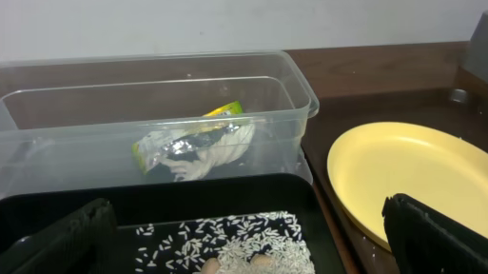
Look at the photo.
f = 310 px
From the end effector's own viewpoint, up or down to point at the black tray at column 15, row 217?
Down
How far is the brown serving tray at column 453, row 111 from the end of the gripper fingers? [inches]
Roughly 17.4 in
In the approach direction, what's the distance between the fingertips and the yellow plate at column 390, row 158? [inches]
Roughly 8.4 in
The black tray at column 15, row 217: how far in front of the fingers, along the direction the hand points? [inches]
Roughly 4.3 in
Work out how far left or right the black tray at column 15, row 217 is from the claw. [inches]
Left: 7.4 in
